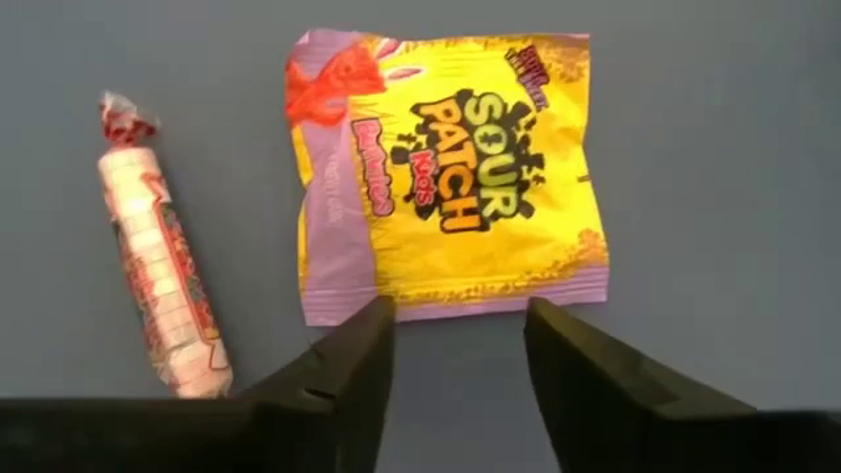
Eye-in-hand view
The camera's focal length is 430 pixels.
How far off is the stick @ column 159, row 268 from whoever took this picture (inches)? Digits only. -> 3.9
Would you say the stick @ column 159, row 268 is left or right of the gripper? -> left
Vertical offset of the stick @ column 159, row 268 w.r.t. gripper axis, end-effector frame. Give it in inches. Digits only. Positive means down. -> -0.6
